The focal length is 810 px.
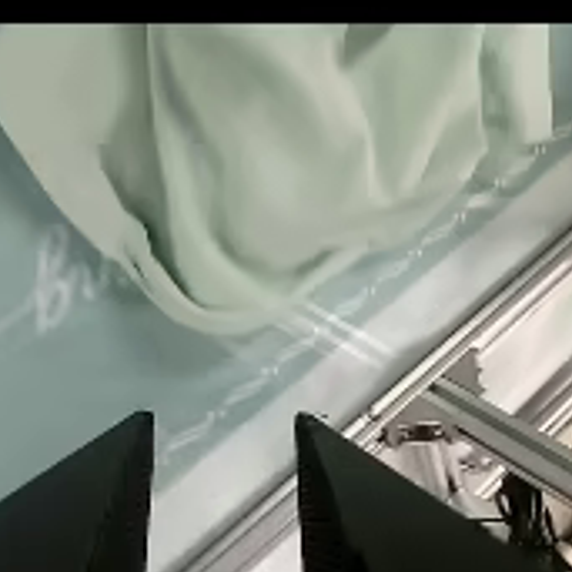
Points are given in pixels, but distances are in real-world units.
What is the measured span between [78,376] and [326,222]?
143 millimetres

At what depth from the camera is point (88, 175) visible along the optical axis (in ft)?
1.007

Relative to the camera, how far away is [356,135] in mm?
393

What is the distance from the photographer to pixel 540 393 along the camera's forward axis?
0.590 meters

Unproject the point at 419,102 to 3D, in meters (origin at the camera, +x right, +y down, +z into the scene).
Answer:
(0.067, -0.093, 0.414)

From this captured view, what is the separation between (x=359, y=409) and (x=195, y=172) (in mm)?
193

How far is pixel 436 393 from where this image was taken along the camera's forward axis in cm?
48.4

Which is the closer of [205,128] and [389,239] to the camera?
[205,128]

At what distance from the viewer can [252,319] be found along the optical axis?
38.6cm

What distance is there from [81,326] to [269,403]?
124 mm

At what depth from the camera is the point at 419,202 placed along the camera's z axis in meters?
0.440

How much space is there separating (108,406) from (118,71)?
141 millimetres

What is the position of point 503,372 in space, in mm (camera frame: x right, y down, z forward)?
(145, 58, 544)

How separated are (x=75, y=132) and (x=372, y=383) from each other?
239 millimetres

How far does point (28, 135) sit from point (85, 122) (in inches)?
0.90

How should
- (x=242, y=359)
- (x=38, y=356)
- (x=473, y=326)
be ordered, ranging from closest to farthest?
1. (x=38, y=356)
2. (x=242, y=359)
3. (x=473, y=326)

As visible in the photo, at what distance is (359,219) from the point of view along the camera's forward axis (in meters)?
0.413

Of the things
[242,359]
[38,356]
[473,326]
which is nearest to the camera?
[38,356]

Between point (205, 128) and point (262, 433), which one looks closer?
point (205, 128)

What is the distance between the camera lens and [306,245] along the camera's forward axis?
0.394 m

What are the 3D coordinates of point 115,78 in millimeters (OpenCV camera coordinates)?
(-64, -78, 303)

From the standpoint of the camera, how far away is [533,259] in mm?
529

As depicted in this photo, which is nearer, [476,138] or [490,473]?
[476,138]
